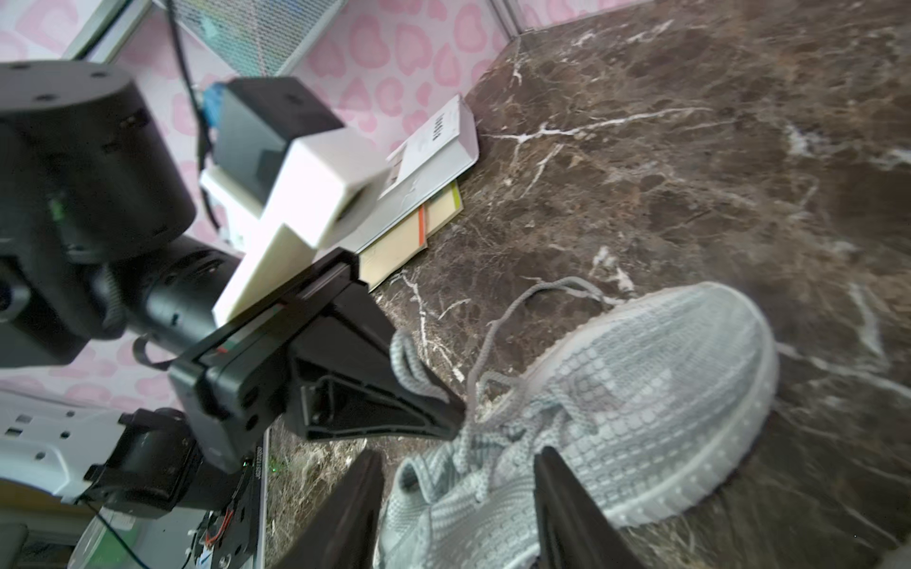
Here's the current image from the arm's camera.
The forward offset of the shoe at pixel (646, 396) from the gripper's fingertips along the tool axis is 5.2 cm.
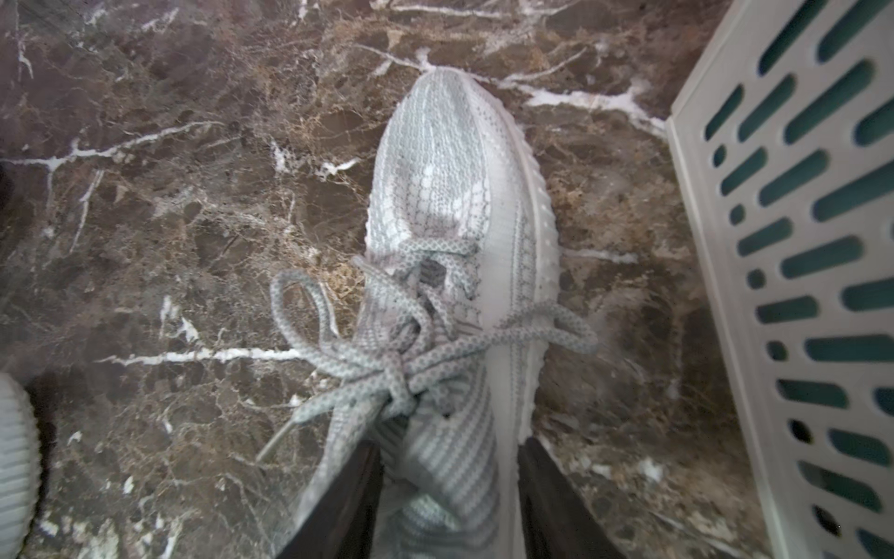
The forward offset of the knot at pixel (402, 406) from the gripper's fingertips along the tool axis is 0.6 cm.
